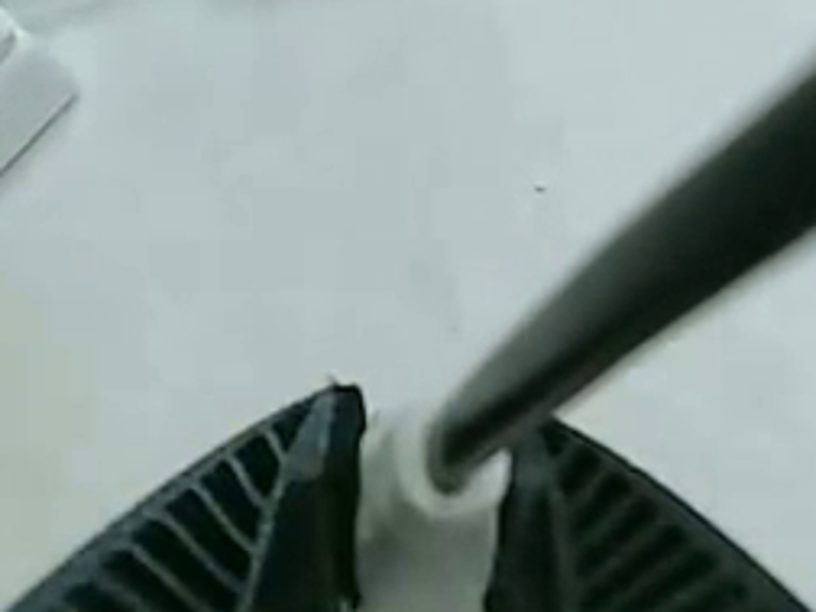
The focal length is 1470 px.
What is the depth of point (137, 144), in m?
0.30
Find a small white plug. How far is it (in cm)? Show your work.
Position in the image: (409, 584)
Opposite edges: (356, 543), (494, 564)
Size in the image = √((494 − 356)² + (564 − 543)²) = 140 px
Actual size ≈ 1.2 cm
Depth = focal length × actual size ÷ size in the image = 1470 × 1.2 ÷ 140 = 12.6 cm
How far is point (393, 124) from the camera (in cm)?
28.1
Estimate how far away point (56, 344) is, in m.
0.29
